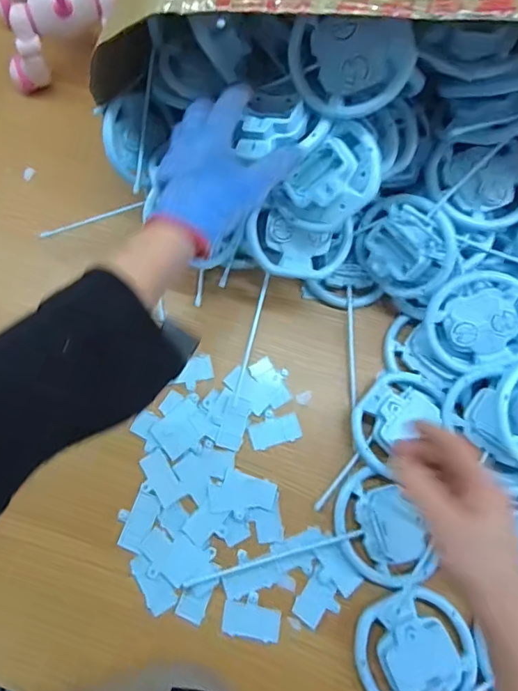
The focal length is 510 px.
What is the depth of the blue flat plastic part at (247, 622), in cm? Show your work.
Edges: (222, 616), (280, 627)
Physical size ≈ 5.4 cm
Apparent size = sqrt((280 - 222)^2 + (627 - 616)^2) = 59 px
Distance = focal length * physical size / apparent size = 510 * 5.4 / 59 = 46.7 cm
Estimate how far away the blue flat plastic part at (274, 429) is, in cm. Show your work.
Edges: (248, 438), (300, 424)
Physical size ≈ 5.5 cm
Apparent size = sqrt((300 - 248)^2 + (438 - 424)^2) = 54 px
Distance = focal length * physical size / apparent size = 510 * 5.5 / 54 = 51.9 cm
